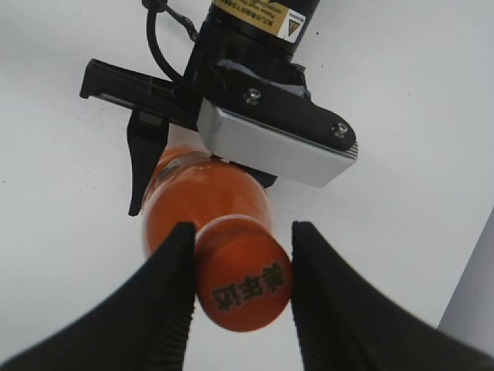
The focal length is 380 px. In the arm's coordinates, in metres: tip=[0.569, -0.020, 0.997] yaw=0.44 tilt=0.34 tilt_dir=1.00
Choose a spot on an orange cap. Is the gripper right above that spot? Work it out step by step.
Orange cap: pixel (242, 283)
Where the gripper would land: (245, 251)
Offset right in the image ~ -0.005 m
Offset up in the image ~ -0.003 m
Image right, in the arm's axes = (cos(yaw), sin(yaw)) = (cos(0.44), sin(0.44)) = (0.905, 0.426)
Image up, in the arm's axes = (-sin(yaw), cos(yaw)) = (-0.426, 0.905)
Move = offset right * image right + offset up * image up = -0.005 * (0.905, 0.426) + (-0.003) * (-0.426, 0.905) = (-0.003, -0.005) m
New position = tip + move = (0.569, -0.020) + (-0.003, -0.005) = (0.566, -0.025) m
Length of the move = sqrt((-0.003)**2 + (-0.005)**2) = 0.006 m
Lined up (within 0.02 m)? 0.006 < 0.02, so yes
